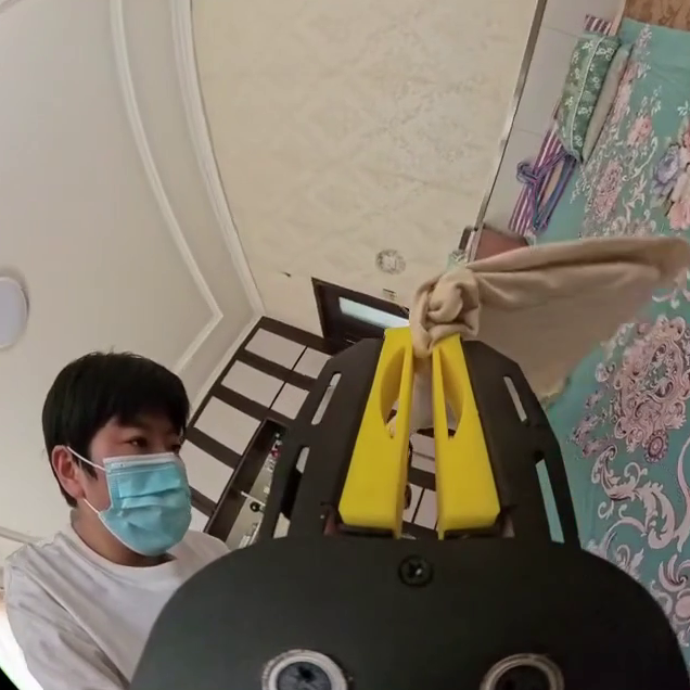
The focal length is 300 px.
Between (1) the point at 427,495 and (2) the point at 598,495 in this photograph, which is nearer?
(2) the point at 598,495

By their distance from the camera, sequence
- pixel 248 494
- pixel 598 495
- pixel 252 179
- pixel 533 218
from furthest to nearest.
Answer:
pixel 248 494 > pixel 252 179 > pixel 533 218 > pixel 598 495

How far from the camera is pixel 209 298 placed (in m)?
3.150

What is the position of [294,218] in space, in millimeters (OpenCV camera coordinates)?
(-435, -999, 2344)

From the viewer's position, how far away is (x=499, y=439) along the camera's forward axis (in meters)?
0.068

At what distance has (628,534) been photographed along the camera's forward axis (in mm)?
256

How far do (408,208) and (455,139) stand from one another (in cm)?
56.2

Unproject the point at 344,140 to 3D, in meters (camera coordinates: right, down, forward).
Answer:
(-0.055, -1.217, 1.602)

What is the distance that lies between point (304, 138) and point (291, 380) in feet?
8.038

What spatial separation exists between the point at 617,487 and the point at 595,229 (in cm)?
78.3

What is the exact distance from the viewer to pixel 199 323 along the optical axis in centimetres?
316.9

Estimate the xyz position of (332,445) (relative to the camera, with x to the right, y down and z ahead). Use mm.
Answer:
(-4, 25, 76)

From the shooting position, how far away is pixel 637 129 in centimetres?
44.6

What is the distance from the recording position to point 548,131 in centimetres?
103.1

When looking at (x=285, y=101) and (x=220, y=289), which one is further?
(x=220, y=289)

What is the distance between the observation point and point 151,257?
2404mm

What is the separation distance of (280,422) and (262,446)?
1.244 ft

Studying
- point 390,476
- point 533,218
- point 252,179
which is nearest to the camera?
point 390,476

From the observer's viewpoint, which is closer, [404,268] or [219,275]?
[404,268]

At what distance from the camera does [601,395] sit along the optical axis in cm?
47.5

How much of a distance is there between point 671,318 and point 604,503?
337 mm

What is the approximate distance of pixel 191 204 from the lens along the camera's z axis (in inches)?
98.96

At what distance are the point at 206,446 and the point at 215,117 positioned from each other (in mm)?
3075
